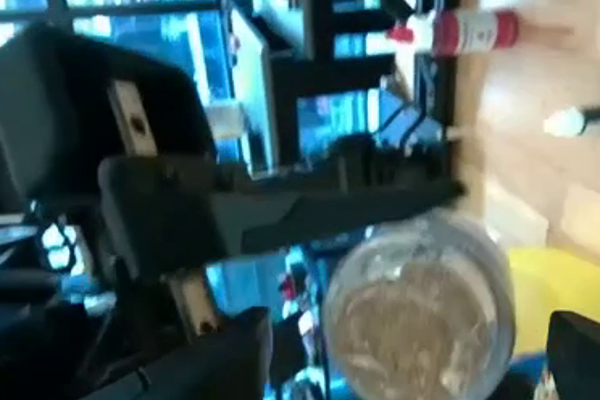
Teleop check: in the wrist view, should I jog up or down to line up with the jar located at <421, 320>, and how far (cm)?
up 0.7

How far back from the lens is the jar located at <421, 320> (cm)? Digits only.
10.0

How far laterally do the gripper fingers have to travel to be aligned with the jar located at <421, 320> (cm)?
right 0.2

